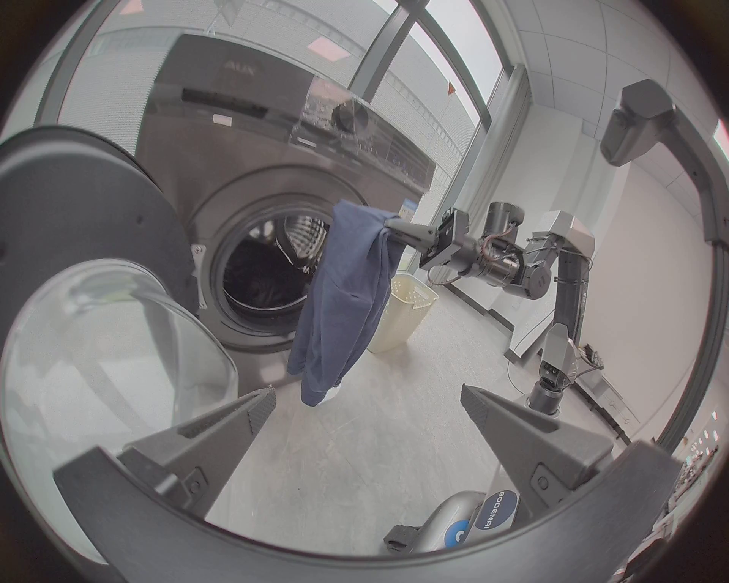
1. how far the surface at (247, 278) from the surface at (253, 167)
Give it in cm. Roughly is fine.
38 centimetres
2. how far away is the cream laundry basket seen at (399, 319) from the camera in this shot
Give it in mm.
884 millimetres
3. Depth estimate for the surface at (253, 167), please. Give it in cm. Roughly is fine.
24 centimetres
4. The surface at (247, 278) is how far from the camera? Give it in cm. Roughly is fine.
54 centimetres
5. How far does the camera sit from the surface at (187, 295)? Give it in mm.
222 millimetres
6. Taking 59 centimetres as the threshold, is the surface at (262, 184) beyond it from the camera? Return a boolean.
False
